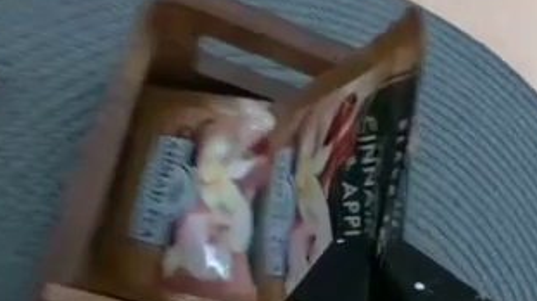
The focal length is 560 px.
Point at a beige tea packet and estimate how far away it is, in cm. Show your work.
Location: (173, 265)
Edges: (118, 188), (252, 215)
Span in the image = sqrt((252 - 118)**2 + (215 - 188)**2) = 137 px
True span ~ 3.8 cm
Distance from the camera = focal length * true span / span in the image = 560 * 3.8 / 137 = 15.5 cm
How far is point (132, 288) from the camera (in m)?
0.146
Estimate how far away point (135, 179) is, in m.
0.158
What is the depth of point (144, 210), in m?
0.156
